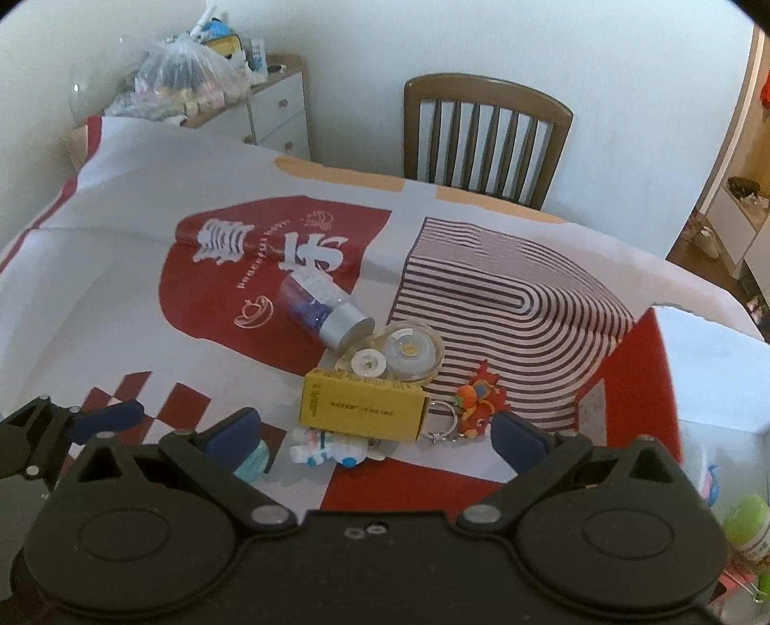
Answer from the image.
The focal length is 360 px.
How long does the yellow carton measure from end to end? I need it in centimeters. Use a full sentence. The actual length of the yellow carton is close to 7.0 cm.
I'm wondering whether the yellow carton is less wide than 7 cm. Yep.
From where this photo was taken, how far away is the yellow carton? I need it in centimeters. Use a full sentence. Relative to the camera, the yellow carton sits at a depth of 19.9 cm.
